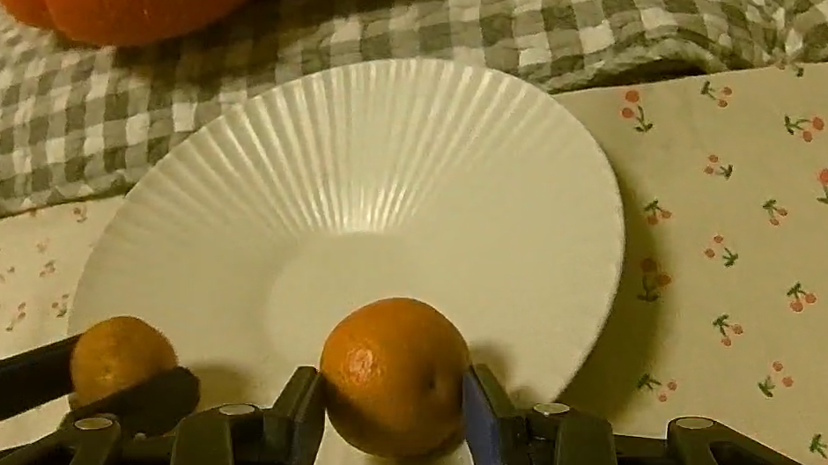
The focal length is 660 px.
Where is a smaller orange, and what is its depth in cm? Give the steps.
Position in the image: (395, 359)
Edge pixels: (384, 456), (402, 298)
Span in the image = sqrt((402 - 384)^2 + (456 - 298)^2) = 159 px
Physical span ≈ 3.6 cm
Depth = focal length * physical span / span in the image = 660 * 3.6 / 159 = 14.9 cm
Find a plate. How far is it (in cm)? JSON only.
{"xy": [444, 184], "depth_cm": 26.6}
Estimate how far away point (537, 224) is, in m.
0.226
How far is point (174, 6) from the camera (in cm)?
30.6
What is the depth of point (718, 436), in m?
0.082
